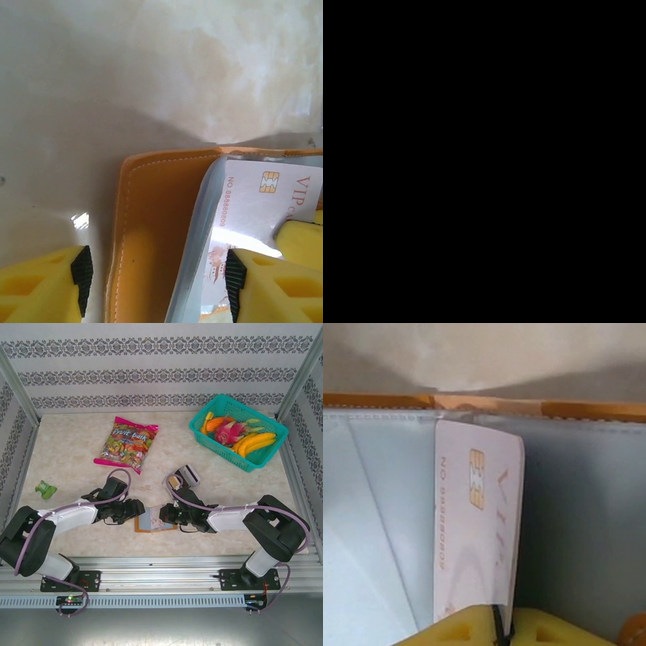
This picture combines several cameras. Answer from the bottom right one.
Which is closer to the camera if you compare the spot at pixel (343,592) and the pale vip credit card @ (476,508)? pale vip credit card @ (476,508)
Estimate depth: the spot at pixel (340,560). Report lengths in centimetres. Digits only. 13.8
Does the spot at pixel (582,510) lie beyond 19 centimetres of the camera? no
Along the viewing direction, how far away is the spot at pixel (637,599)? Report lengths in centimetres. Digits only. 8.1
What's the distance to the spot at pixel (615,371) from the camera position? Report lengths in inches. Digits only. 3.7
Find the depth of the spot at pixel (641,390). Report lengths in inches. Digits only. 3.6
